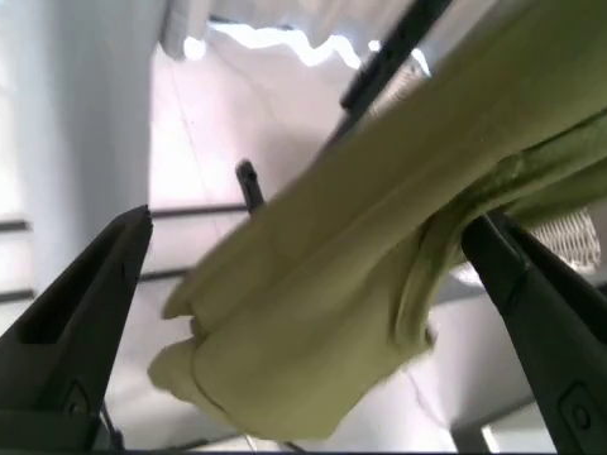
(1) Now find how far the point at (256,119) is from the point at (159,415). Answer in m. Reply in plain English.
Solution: Taking depth into account, the point at (159,415) and the point at (256,119) are 0.797 m apart.
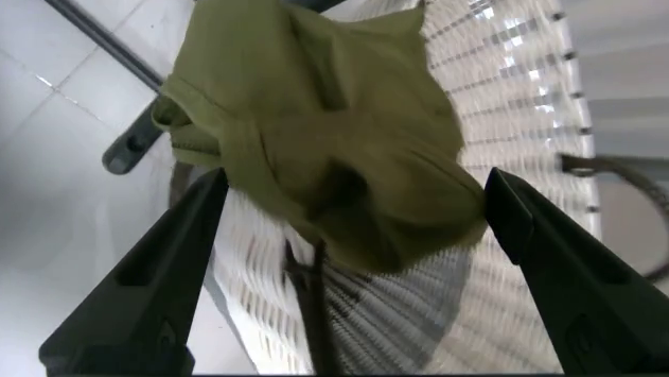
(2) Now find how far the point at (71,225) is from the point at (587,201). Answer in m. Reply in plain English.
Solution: Taking depth into account, the point at (587,201) and the point at (71,225) are 0.624 m apart.
